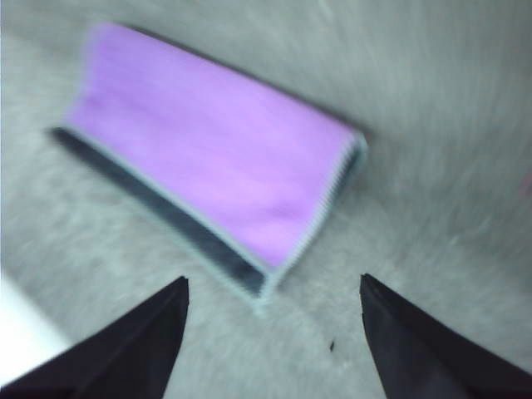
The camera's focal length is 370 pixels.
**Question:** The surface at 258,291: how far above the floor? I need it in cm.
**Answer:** ~2.3 cm

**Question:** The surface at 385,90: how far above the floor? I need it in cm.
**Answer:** ~0.0 cm

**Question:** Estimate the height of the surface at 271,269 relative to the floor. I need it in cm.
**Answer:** ~1.9 cm

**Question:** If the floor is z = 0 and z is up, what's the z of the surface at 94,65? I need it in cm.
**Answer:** ~1.6 cm

